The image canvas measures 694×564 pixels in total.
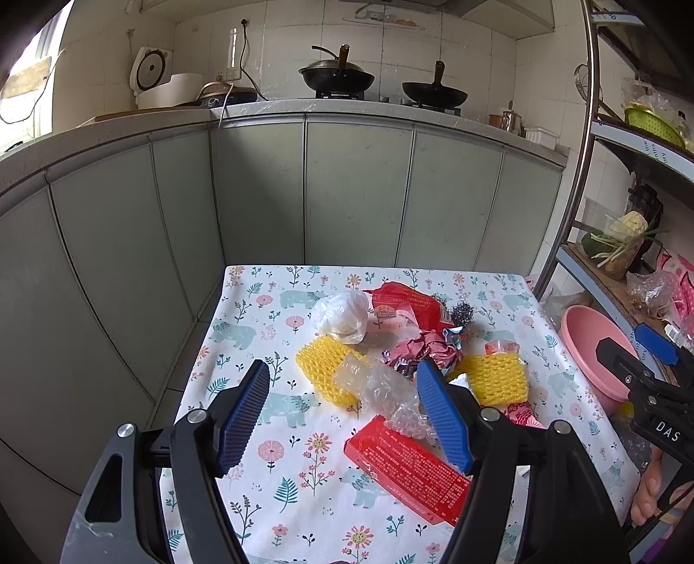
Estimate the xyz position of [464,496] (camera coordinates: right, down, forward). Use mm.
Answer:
(91, 152, 145)

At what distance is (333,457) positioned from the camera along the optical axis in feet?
0.65

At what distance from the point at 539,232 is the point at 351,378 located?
1.31 metres

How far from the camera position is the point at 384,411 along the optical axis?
18.5cm

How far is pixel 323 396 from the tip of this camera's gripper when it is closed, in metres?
0.12

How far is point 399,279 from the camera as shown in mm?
405

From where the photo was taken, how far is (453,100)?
0.88m

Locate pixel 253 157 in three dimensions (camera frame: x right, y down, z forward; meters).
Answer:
(-0.337, -0.512, 0.861)

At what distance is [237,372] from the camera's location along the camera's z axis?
260mm

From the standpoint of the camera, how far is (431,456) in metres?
0.17

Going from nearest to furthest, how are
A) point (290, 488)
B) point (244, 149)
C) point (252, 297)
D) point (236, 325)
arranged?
point (290, 488), point (236, 325), point (252, 297), point (244, 149)

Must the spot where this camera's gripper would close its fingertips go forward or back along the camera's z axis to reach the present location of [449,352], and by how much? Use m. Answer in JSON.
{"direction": "forward", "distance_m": 0.074}

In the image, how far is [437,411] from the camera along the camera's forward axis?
0.09 metres

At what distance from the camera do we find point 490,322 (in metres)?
0.35

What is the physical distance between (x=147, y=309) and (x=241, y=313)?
18.32 inches

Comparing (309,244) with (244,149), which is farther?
(309,244)

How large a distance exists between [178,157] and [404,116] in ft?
2.52

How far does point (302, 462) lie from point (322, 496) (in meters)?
0.04

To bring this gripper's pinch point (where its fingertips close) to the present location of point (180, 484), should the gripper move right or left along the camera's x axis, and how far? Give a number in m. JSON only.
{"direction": "left", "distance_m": 0.039}

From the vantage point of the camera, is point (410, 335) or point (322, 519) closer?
point (322, 519)

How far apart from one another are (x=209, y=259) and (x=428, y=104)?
116.2 cm

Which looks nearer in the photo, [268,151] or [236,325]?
[236,325]

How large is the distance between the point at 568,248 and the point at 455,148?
561mm

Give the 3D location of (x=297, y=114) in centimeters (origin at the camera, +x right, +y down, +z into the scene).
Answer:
(-16.4, -63.4, 77.3)

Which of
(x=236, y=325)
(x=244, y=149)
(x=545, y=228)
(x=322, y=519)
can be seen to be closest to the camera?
(x=322, y=519)

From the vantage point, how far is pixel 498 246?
1095 mm

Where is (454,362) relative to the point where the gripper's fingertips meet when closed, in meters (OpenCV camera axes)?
(0.092, 0.021, 0.076)
